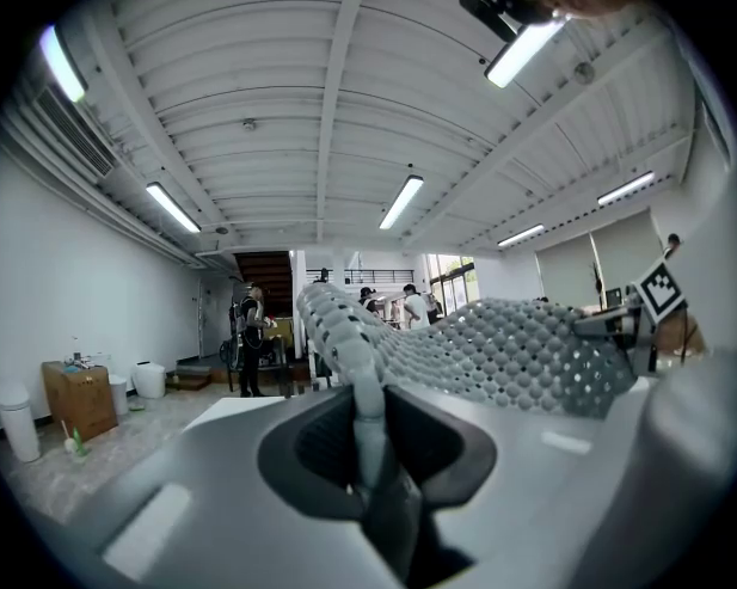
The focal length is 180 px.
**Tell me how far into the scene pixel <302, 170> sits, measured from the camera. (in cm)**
Pixel <302, 170> sits about 180.9 centimetres away.

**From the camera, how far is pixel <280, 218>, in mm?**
2715 millimetres.

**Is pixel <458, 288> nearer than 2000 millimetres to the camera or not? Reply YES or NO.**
NO

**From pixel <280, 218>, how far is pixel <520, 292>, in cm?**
Looks like 582.9 centimetres.

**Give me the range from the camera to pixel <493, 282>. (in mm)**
Close to 4548 millimetres.

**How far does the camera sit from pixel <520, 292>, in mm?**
About 3989 millimetres from the camera.

